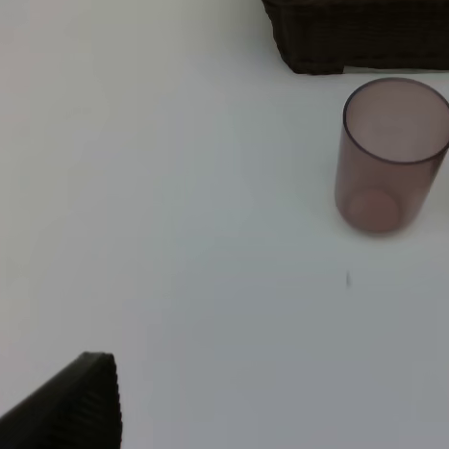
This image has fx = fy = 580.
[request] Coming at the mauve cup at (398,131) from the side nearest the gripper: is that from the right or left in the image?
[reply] Left
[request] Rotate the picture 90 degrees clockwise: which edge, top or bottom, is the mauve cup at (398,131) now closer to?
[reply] Bottom
